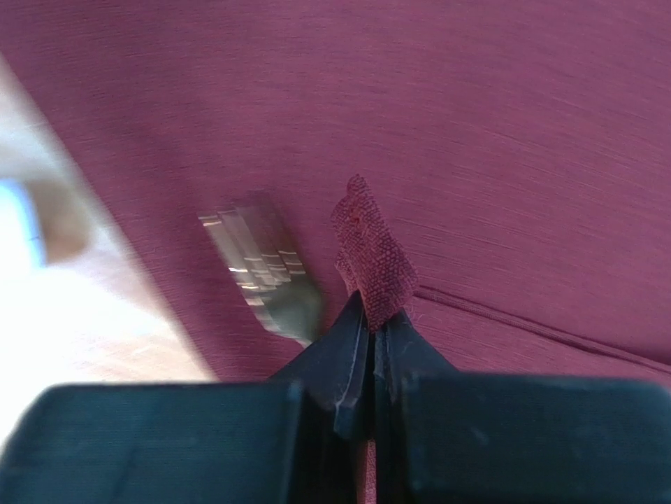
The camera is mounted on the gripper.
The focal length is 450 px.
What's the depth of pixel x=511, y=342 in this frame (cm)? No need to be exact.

About 20 cm.

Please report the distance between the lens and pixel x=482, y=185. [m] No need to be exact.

About 0.18 m.

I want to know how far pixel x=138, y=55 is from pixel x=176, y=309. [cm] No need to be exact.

About 9 cm.

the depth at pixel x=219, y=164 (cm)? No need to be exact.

About 16 cm.

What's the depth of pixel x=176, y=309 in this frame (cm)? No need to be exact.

About 17 cm.

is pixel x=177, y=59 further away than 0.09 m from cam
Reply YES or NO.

YES.

